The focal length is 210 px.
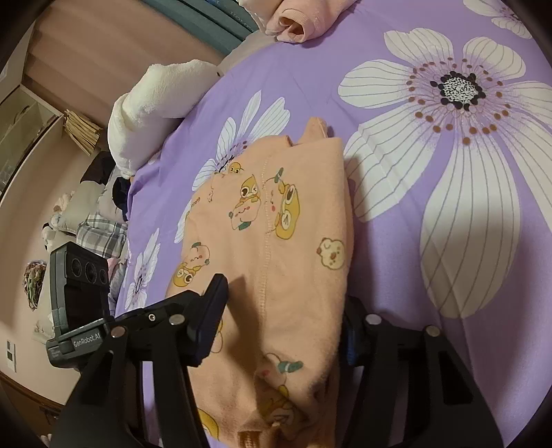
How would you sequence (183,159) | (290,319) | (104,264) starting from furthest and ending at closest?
(183,159)
(104,264)
(290,319)

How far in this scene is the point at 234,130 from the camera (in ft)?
1.04

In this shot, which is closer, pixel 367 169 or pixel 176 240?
pixel 367 169

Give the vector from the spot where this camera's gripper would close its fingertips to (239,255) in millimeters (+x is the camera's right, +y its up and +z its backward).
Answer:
(-27, 16, -17)

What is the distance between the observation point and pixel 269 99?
258 millimetres

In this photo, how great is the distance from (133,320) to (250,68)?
0.41 metres

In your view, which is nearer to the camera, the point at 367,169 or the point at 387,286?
the point at 387,286

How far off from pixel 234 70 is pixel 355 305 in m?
0.44

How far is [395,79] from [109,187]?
3.942 feet

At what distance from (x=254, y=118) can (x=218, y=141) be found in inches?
4.04

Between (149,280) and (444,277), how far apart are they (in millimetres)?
412

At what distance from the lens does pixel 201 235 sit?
0.655 feet

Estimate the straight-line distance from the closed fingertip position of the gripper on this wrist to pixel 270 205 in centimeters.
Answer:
5.1

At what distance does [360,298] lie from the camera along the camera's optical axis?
9.2 cm

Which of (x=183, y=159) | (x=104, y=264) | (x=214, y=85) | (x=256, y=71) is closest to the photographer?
(x=104, y=264)

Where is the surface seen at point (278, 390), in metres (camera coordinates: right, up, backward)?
(0.001, -0.065, -0.065)

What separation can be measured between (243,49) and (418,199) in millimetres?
823

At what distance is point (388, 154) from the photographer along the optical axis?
11.1 centimetres

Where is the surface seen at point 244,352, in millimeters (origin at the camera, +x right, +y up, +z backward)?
(-17, -67, -97)

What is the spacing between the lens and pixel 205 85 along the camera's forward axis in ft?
1.20

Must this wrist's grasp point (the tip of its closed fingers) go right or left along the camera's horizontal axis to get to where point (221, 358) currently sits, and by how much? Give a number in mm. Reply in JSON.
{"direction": "left", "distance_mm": 33}

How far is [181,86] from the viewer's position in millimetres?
331

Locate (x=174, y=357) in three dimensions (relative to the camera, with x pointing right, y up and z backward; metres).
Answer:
(-0.034, -0.044, -0.054)

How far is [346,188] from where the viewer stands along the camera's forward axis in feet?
0.34

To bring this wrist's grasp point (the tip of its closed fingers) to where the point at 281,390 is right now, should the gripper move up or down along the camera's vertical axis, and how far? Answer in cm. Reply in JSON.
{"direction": "down", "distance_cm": 2.6}

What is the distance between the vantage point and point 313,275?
85 mm

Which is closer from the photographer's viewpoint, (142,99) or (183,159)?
(142,99)
